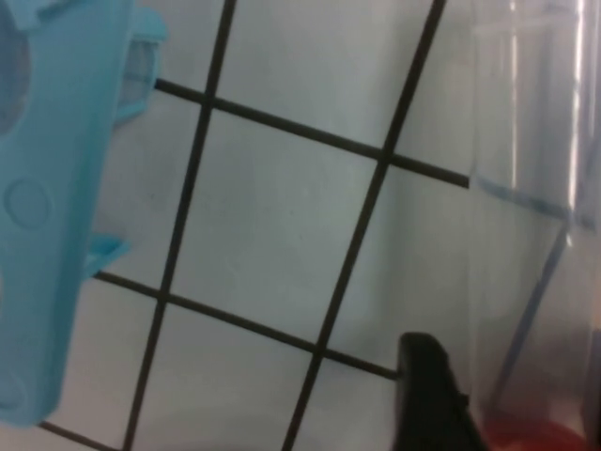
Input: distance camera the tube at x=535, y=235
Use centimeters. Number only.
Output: 12.0
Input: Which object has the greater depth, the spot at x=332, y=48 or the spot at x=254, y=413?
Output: spot at x=254, y=413
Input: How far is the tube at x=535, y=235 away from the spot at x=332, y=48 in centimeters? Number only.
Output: 5.8
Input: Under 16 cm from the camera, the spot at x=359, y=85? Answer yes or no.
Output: Yes
